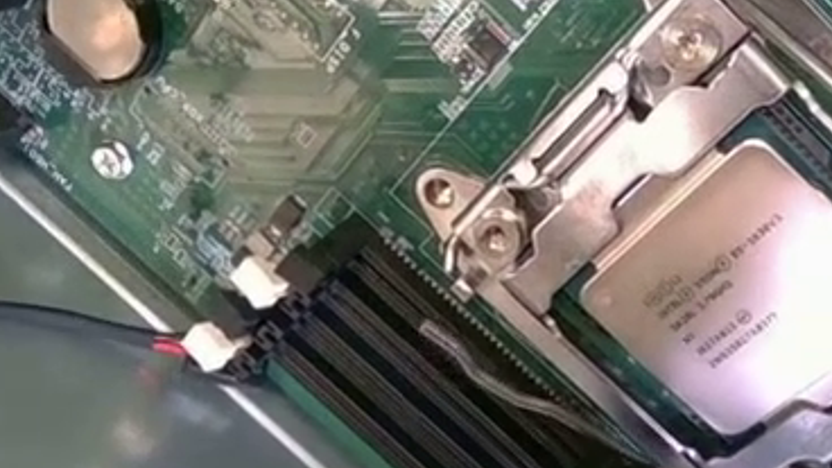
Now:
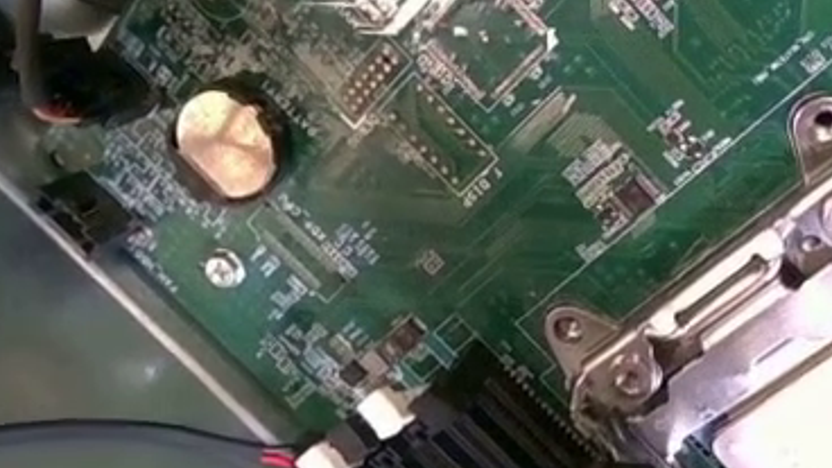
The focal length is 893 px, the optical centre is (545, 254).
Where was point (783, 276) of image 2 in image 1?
[631, 110]
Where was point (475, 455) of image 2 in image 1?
[363, 333]
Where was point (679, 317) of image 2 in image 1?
[537, 164]
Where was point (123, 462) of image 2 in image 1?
[4, 342]
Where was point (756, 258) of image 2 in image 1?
[603, 93]
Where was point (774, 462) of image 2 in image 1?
[644, 311]
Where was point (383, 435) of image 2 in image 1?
[258, 305]
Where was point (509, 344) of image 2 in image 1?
[387, 215]
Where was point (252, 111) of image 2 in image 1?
out of view
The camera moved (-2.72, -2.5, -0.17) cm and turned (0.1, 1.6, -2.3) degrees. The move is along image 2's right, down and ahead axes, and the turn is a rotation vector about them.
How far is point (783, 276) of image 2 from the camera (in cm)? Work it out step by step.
In image 1: (631, 110)
Lens distortion: small
With the camera's turn undone = (631, 110) rotated by (-0.1, -1.6, 2.3) degrees = (612, 115)
Shift in x = 612 - 783 = -171 px
Pixels from centre = 612 - 545 = 67 px
Depth = (focal length × move right - pixels from centre × move ahead) / shift = (893 × (-2.72) - 67 × (-0.17)) / (-171) = (-2428.96 - (-11.39)) / (-171) = -2417.57 / (-171) = 14.1 cm
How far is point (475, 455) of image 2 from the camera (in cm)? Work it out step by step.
In image 1: (363, 333)
Lens distortion: small
With the camera's turn undone = (363, 333) rotated by (-0.1, -1.6, 2.3) degrees = (334, 327)
Shift in x = 334 - 475 = -141 px
Pixels from centre = 334 - 545 = -211 px
Depth = (focal length × move right - pixels from centre × move ahead) / shift = (893 × (-2.72) - (-211) × (-0.17)) / (-141) = (-2428.96 - 35.87) / (-141) = -2464.83 / (-141) = 17.5 cm
